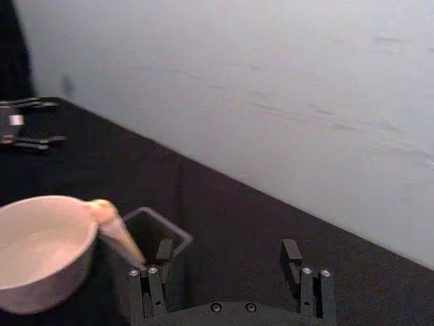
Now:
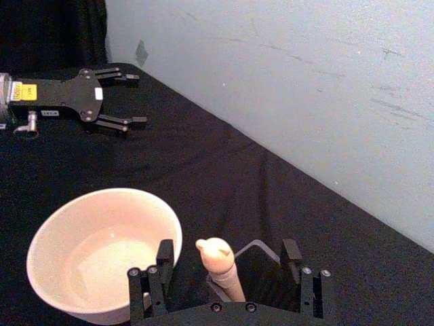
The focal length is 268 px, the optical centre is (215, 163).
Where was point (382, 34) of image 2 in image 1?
[246, 54]
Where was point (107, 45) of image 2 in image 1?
[33, 81]
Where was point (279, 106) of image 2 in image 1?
[188, 118]
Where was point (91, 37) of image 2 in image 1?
[14, 74]
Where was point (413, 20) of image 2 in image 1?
[262, 44]
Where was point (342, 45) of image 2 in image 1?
[223, 64]
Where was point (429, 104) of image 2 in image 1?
[285, 102]
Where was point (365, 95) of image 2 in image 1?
[245, 101]
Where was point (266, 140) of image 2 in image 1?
[184, 149]
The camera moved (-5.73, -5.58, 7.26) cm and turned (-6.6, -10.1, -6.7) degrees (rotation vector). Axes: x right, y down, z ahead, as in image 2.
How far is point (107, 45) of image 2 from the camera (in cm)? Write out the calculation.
In image 1: (33, 81)
Lens distortion: small
Corrected for the turn = (33, 81) rotated by (6.6, 10.1, 6.7) degrees = (100, 38)
Shift in x = 100 − 107 = -7 px, too small to triangulate
Depth by eye ≈ 90.1 cm
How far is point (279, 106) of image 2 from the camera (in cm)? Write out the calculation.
In image 1: (188, 118)
Lens distortion: small
Corrected for the turn = (188, 118) rotated by (6.6, 10.1, 6.7) degrees = (243, 85)
Shift in x = 243 − 279 = -36 px
Pixels from centre = 243 − 215 = 28 px
Depth = (focal length × move right − pixels from centre × move ahead) ÷ shift = (268 × (-5.73) − 28 × 7.26) ÷ (-36) = (-1535.64 − 203.28) ÷ (-36) = -1738.92 ÷ (-36) = 48.3 cm
